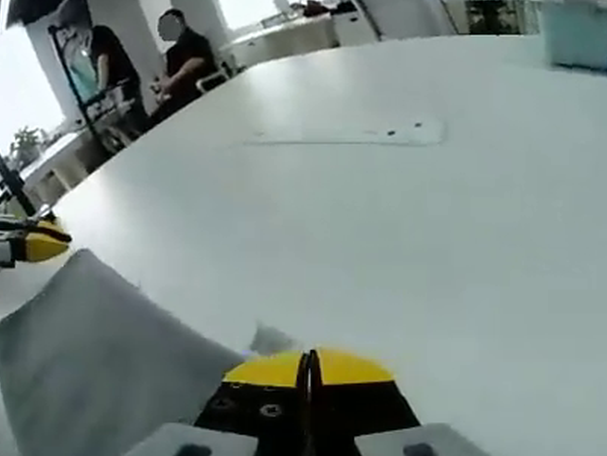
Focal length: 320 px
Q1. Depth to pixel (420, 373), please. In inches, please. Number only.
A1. 5.6

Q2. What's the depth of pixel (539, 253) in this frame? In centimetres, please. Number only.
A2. 16.3

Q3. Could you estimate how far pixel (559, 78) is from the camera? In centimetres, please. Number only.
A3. 33.4

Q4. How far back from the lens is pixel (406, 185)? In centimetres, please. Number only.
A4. 26.0

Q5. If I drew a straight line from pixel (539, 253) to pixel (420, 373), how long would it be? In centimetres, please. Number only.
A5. 10.9

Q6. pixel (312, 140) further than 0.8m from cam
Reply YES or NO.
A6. NO

